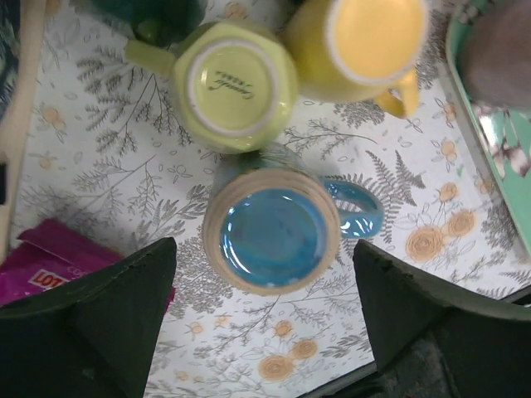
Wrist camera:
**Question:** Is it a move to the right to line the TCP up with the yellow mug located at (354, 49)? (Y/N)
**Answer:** Y

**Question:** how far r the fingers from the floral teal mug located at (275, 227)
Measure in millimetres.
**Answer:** about 37 millimetres

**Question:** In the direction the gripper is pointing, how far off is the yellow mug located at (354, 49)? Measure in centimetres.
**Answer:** about 9.0 centimetres

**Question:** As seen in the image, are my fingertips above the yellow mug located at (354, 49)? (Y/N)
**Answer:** N

